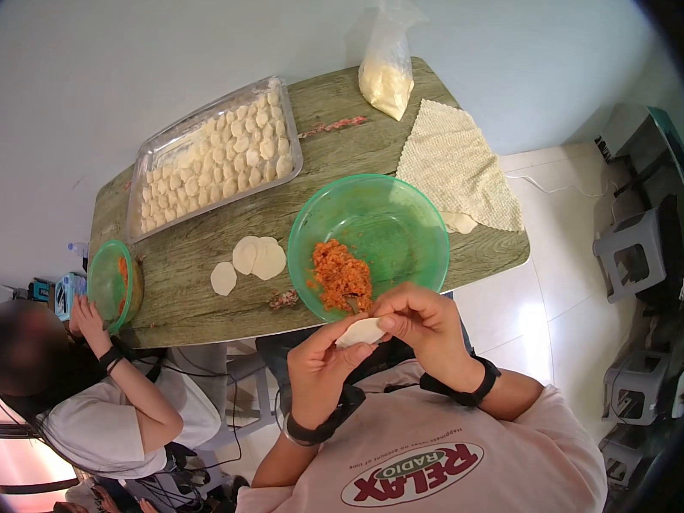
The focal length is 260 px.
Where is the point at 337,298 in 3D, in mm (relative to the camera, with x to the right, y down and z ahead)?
(-7, 64, 396)

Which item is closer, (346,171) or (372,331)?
(372,331)

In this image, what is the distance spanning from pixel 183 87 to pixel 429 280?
31.40 inches

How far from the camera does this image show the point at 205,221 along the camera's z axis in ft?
1.673

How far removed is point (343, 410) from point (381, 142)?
473 mm

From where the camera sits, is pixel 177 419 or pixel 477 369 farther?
pixel 177 419

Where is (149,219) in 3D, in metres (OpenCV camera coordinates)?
(-0.467, -0.086, 0.509)

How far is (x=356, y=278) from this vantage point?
417 mm

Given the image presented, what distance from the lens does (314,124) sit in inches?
20.89

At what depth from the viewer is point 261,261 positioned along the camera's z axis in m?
0.462

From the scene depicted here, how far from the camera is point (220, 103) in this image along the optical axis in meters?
0.570

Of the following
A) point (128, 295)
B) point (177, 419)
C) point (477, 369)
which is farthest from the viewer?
point (128, 295)

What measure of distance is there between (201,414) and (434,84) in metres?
1.029

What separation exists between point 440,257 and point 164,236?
1.928 ft

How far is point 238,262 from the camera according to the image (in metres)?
0.476

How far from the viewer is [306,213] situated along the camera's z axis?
0.401 m

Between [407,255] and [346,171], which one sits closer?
[407,255]

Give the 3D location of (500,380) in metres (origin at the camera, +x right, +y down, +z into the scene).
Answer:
(0.190, 0.146, 0.243)

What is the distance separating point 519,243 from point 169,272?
2.404 ft

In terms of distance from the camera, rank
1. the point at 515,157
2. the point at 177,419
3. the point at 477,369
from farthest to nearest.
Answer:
the point at 515,157
the point at 177,419
the point at 477,369

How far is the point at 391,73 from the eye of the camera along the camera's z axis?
46.5 centimetres

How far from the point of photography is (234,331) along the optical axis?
44.8 cm

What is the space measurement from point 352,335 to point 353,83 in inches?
22.97
